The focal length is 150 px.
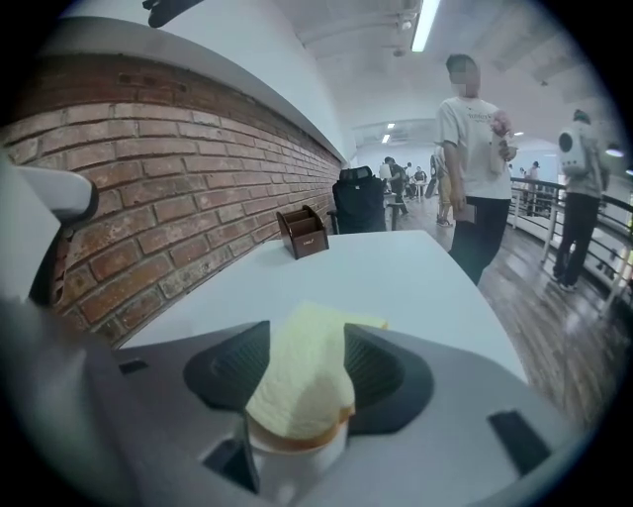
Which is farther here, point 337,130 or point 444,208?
point 444,208

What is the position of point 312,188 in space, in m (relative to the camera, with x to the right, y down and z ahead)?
(-0.003, -0.518, 1.138)

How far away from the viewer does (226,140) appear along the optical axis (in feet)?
1.357

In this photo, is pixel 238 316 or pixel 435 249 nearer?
pixel 238 316

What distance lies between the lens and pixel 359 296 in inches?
8.74

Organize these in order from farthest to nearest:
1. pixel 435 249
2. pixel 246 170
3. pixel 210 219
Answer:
1. pixel 246 170
2. pixel 210 219
3. pixel 435 249

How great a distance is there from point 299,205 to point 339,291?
78.2 cm

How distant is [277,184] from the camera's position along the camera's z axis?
0.708 m

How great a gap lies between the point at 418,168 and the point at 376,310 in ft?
15.296

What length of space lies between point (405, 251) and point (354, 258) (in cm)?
12.1

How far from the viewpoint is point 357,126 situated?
2144 mm

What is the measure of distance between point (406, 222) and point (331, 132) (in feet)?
7.092

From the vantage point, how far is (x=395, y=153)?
10.694 feet

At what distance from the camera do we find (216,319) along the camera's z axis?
0.227 metres

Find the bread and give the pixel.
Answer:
(303, 372)

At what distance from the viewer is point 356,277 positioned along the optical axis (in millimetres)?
267

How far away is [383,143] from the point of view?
328.9 centimetres

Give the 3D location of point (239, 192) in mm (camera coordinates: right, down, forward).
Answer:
(-263, -221, 490)
